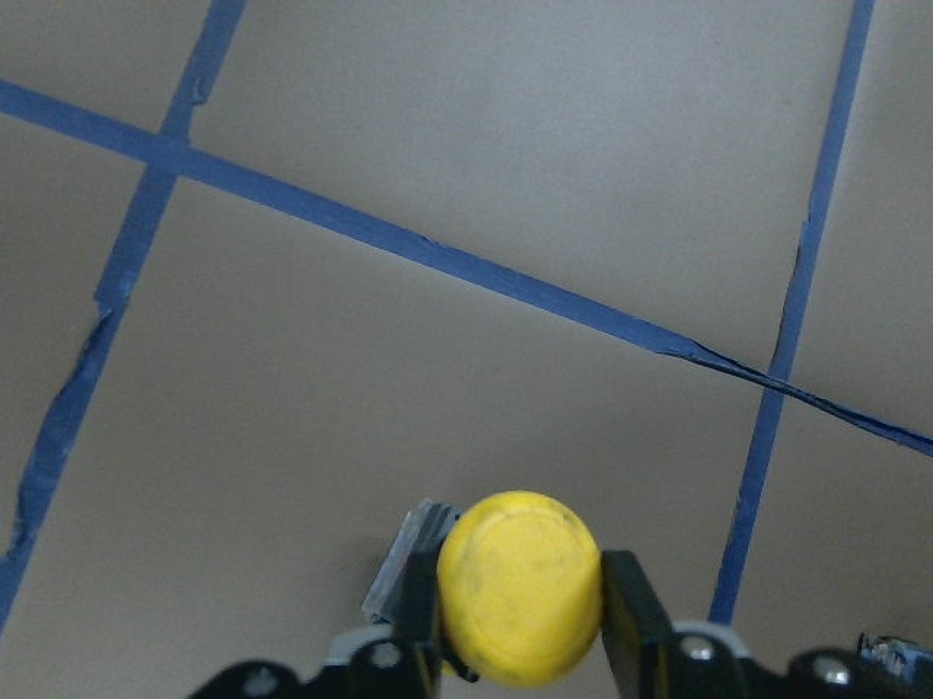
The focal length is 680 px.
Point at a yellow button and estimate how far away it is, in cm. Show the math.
Position in the image: (519, 578)
Opposite edges: (440, 588), (599, 588)
Span in pixels = 599 − 440 = 159 px
True span ≈ 3.3 cm
Depth = focal length × true span / span in pixels = 680 × 3.3 / 159 = 14.1 cm
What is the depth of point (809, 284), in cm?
27.8
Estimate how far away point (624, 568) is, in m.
0.14
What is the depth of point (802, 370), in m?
0.28
